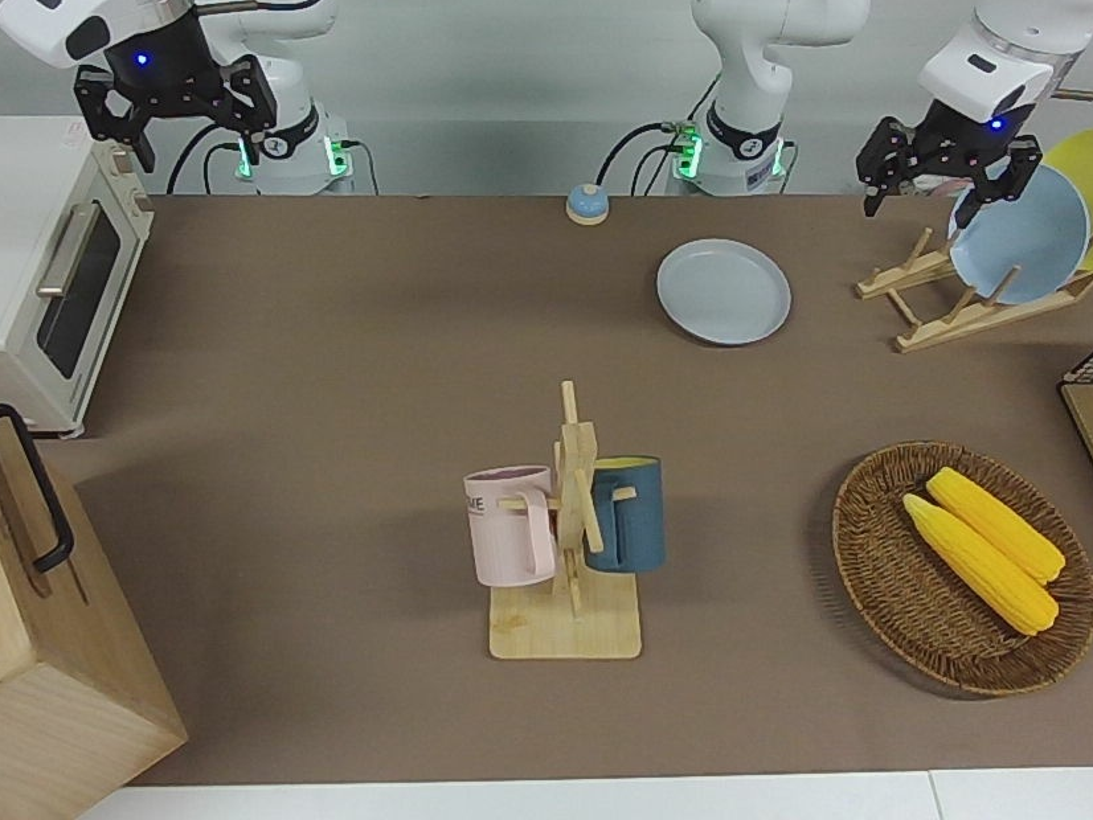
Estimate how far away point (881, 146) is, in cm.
74.7
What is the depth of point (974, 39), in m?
0.65
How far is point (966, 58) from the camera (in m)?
0.64
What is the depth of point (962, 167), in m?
0.76
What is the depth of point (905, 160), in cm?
77.7
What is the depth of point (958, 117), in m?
0.69
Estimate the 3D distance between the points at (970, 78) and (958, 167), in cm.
14.1
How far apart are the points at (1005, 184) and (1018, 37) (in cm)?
19.3
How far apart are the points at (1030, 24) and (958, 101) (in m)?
0.07
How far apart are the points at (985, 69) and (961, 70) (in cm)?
1.7
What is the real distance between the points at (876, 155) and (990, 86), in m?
0.13
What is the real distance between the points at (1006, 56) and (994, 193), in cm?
18.2
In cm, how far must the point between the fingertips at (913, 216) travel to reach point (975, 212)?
5.5
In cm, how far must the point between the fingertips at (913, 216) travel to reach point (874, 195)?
5.8
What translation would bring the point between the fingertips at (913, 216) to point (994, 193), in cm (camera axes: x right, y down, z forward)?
5.7, -1.5, -4.2
